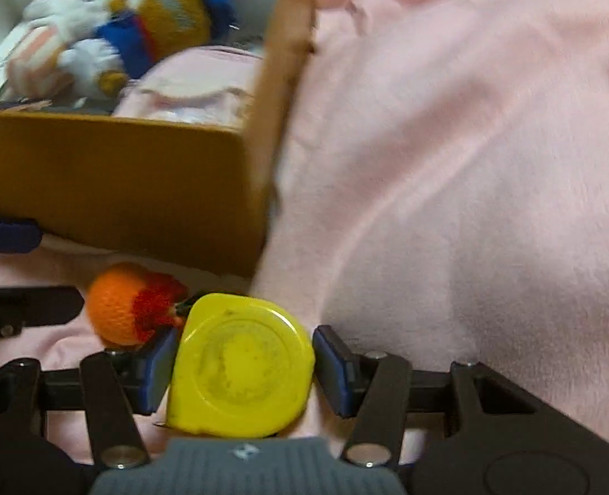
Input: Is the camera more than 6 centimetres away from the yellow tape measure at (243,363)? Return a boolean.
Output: True
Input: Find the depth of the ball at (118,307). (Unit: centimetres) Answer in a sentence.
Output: The ball at (118,307) appears at a camera distance of 18.0 centimetres.
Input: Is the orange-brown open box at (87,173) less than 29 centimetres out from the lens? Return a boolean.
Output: True
